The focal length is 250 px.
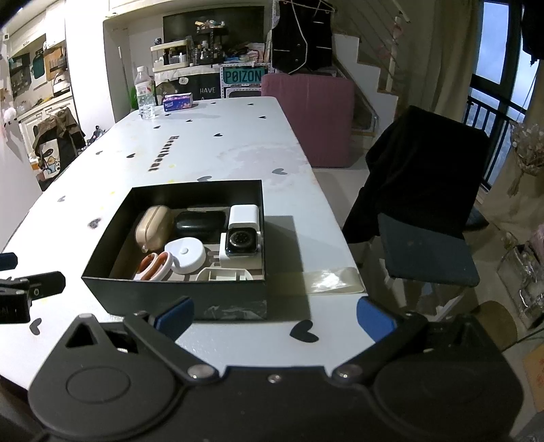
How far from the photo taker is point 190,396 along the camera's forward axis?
0.044 metres

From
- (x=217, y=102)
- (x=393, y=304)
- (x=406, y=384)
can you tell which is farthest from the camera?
(x=393, y=304)

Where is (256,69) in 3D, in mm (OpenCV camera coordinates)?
(-174, -1330, 1704)

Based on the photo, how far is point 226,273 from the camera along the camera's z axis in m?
0.279

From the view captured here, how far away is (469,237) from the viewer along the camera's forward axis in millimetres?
1454

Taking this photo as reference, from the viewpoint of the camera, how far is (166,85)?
1.744 meters

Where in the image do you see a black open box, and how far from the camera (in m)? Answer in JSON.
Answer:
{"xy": [226, 299], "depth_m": 0.230}

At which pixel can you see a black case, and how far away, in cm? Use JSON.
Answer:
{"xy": [200, 224], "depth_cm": 33.2}

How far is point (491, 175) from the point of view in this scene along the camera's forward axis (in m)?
1.864

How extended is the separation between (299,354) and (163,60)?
2.344 m

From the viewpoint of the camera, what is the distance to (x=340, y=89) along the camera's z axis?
1640mm

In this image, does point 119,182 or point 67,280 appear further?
point 119,182

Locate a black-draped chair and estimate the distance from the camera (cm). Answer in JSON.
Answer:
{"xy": [421, 176], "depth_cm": 84.4}

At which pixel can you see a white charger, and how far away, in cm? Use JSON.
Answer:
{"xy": [243, 216], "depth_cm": 34.6}

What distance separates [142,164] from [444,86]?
8.721 feet

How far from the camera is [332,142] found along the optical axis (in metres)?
1.893

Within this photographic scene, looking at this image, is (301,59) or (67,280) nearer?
(67,280)

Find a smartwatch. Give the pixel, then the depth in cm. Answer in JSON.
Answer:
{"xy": [240, 242], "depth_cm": 29.0}

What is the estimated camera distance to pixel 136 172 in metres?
0.501

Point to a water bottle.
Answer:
(144, 93)

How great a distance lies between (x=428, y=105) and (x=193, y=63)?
2386 millimetres

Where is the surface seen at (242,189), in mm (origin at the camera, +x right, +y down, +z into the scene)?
(-50, -64, 350)

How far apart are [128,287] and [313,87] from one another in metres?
1.862
